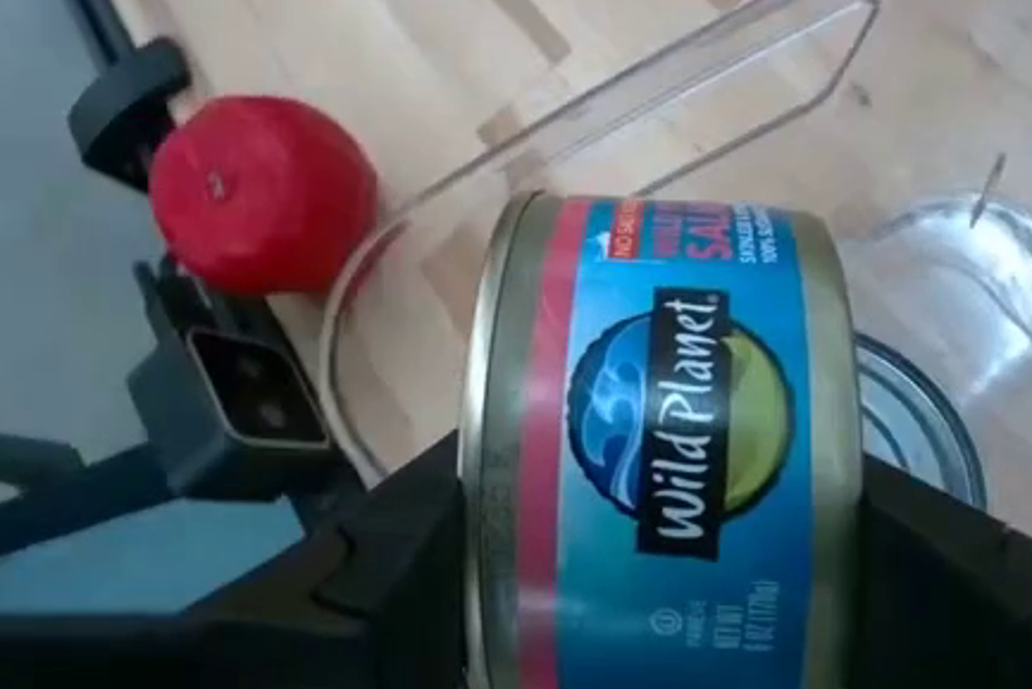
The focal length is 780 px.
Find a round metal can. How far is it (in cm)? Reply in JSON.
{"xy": [666, 435], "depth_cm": 8.1}
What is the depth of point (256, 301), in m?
0.29
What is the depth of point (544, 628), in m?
0.08
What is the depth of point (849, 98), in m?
0.23
